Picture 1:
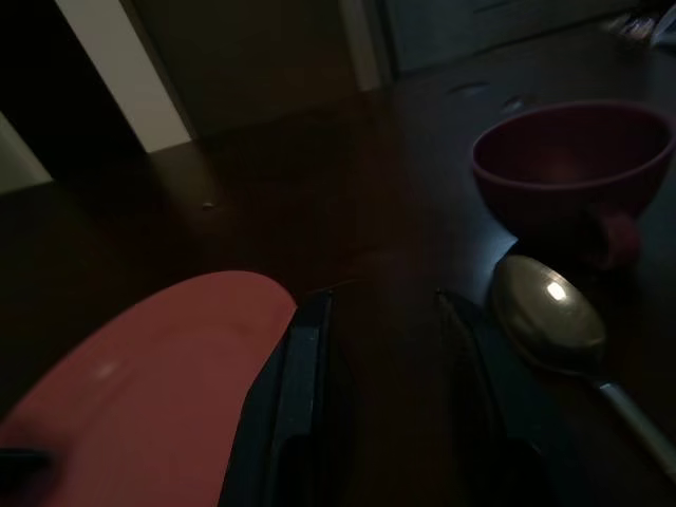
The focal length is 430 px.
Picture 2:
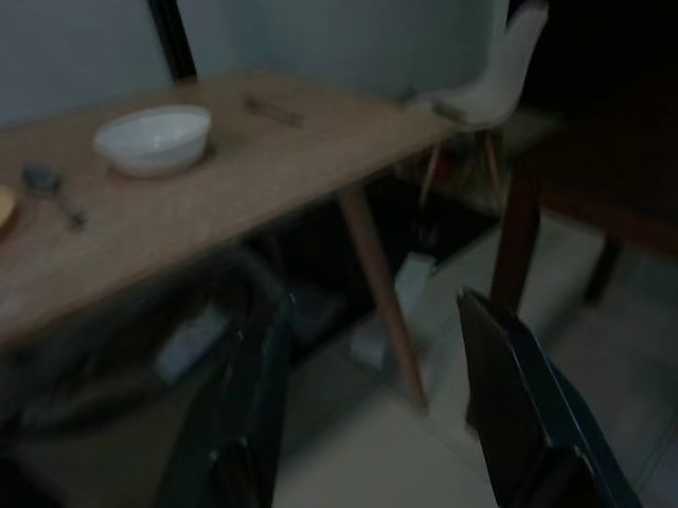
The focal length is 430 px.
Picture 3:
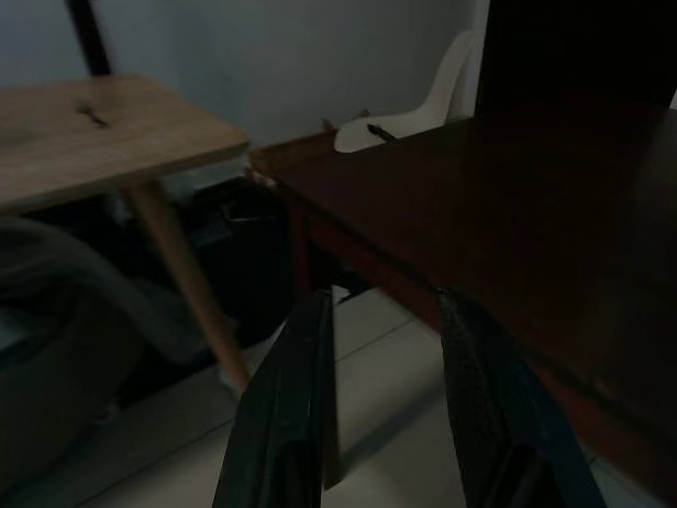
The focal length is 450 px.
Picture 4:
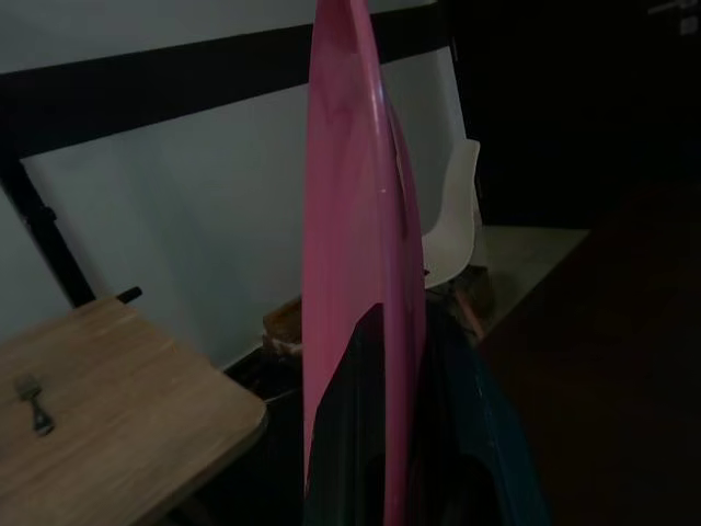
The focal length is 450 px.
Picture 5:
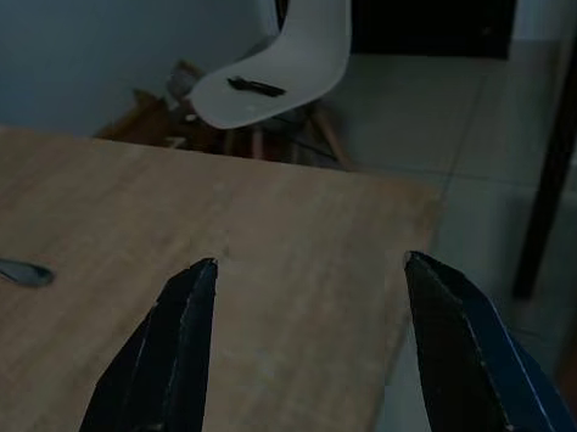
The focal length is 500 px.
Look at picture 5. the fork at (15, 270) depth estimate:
33.1 cm
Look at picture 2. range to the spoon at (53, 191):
55.4 cm
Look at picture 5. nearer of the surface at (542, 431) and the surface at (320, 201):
the surface at (542, 431)
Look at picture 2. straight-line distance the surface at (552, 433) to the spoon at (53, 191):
64.4 cm
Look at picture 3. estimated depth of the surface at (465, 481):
8.6 cm
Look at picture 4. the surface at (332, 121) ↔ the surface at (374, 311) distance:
10.1 cm
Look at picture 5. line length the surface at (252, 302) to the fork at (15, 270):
17.4 cm
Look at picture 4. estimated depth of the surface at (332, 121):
16.7 cm
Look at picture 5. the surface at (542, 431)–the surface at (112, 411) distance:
5.8 cm
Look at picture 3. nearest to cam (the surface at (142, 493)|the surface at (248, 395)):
the surface at (248, 395)
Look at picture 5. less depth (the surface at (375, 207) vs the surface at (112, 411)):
the surface at (112, 411)
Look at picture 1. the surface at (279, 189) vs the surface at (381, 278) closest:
the surface at (381, 278)
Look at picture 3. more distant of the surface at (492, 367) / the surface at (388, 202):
the surface at (388, 202)
